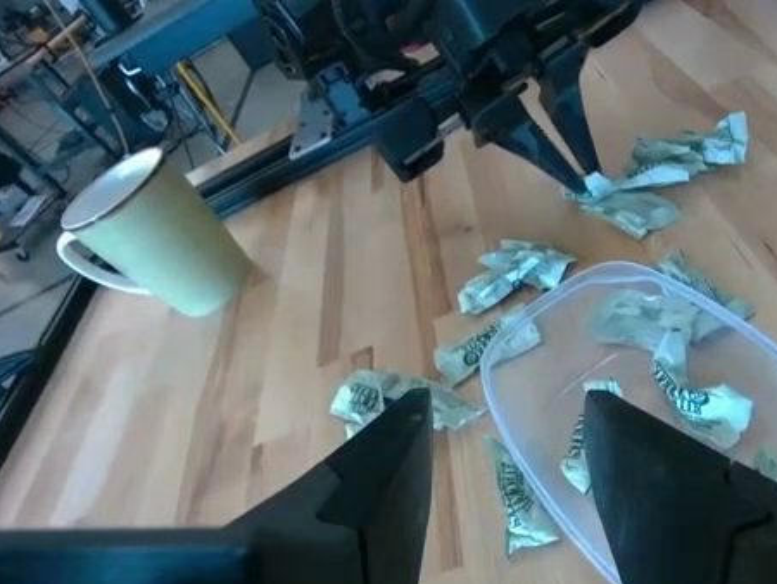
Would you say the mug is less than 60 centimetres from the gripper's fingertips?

Yes

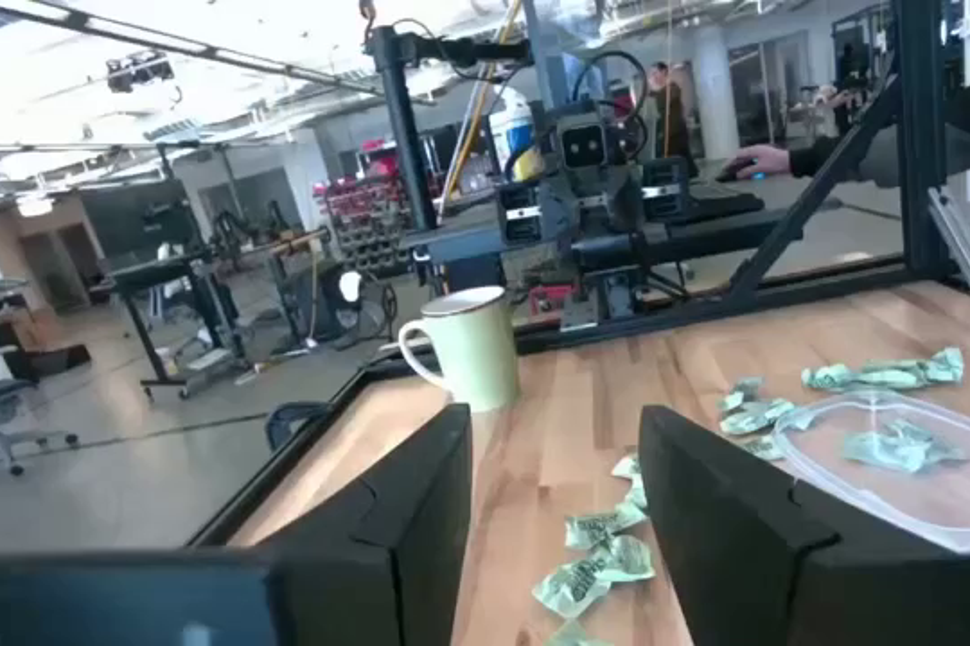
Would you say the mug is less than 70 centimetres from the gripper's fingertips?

Yes

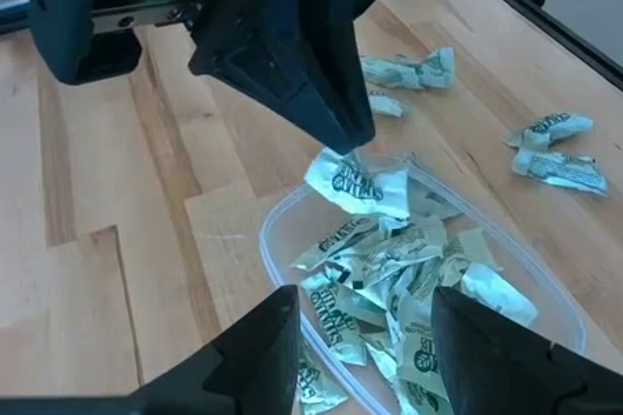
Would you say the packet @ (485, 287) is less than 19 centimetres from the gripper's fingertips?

Yes

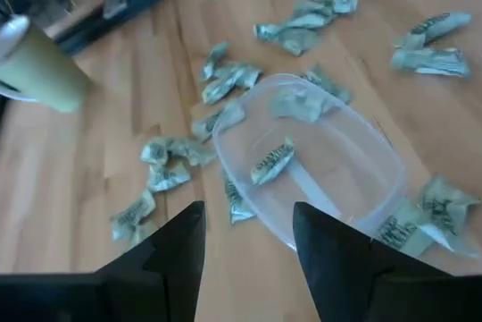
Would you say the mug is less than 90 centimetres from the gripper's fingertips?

Yes

